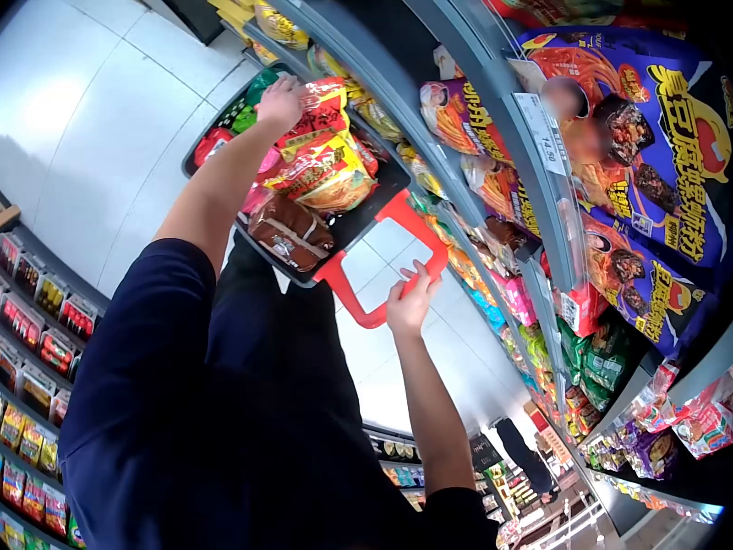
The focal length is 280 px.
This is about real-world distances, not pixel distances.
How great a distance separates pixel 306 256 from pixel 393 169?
0.302m

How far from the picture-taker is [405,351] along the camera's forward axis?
0.461 meters

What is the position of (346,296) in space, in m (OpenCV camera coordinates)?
(-0.041, 0.045, 0.581)

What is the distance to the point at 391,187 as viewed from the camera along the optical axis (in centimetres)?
68.0

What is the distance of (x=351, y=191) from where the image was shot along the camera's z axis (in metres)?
0.650

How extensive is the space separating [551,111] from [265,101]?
1.515ft

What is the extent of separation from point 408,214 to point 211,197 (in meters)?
0.429

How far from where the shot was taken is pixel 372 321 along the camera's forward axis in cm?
53.9

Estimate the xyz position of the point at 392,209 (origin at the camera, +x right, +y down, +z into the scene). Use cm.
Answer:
(5.9, -14.9, 63.3)

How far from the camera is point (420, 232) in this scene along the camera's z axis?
0.551m

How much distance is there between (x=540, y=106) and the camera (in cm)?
19.0

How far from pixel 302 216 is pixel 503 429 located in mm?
4436

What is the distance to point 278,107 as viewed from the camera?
16.30 inches

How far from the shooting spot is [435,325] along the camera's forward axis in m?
1.973

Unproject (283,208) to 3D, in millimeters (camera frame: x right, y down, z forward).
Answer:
(-179, -147, 585)

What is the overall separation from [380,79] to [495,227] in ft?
1.345

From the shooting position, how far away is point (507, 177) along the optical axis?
0.445 metres

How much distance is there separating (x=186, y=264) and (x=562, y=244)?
17.81 inches
